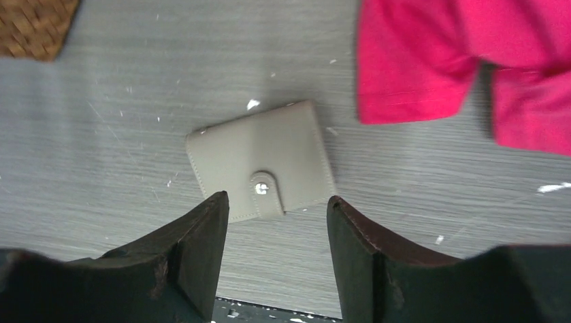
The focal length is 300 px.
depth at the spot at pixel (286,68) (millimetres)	218
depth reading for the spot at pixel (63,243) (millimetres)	300
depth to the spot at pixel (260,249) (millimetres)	265
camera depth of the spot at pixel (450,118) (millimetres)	210
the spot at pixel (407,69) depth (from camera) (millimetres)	185
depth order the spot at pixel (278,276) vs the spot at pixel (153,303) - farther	spot at pixel (278,276)
